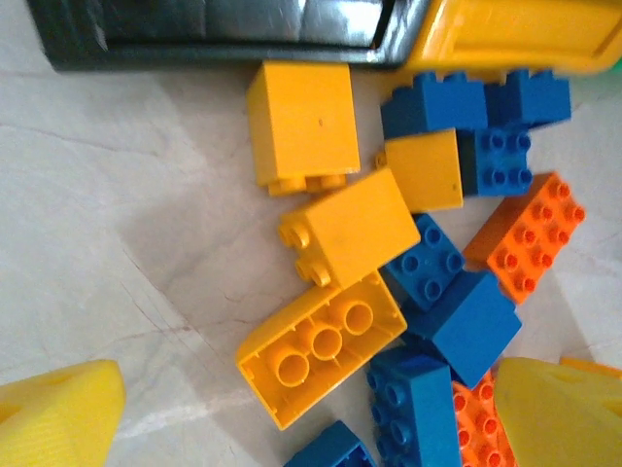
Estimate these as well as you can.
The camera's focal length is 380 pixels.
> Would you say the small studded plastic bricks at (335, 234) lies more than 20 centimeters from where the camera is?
No
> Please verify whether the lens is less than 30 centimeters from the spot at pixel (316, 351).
Yes
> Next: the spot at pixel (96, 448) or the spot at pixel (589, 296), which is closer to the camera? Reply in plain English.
When the spot at pixel (96, 448) and the spot at pixel (589, 296) are compared by distance to the camera, the closer is the spot at pixel (96, 448).
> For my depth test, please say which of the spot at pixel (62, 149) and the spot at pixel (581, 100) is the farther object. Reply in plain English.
Of the spot at pixel (62, 149) and the spot at pixel (581, 100), the one farther from the camera is the spot at pixel (581, 100).
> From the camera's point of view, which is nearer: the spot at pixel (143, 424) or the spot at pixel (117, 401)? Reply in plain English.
Looking at the spot at pixel (143, 424) and the spot at pixel (117, 401), what sits nearer the lens is the spot at pixel (117, 401).
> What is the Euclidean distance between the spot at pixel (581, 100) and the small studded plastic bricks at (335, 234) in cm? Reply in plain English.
The distance from the spot at pixel (581, 100) to the small studded plastic bricks at (335, 234) is 19.4 centimeters.
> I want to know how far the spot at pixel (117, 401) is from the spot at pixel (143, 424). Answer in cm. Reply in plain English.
A straight line from the spot at pixel (117, 401) to the spot at pixel (143, 424) would be 6.3 centimeters long.
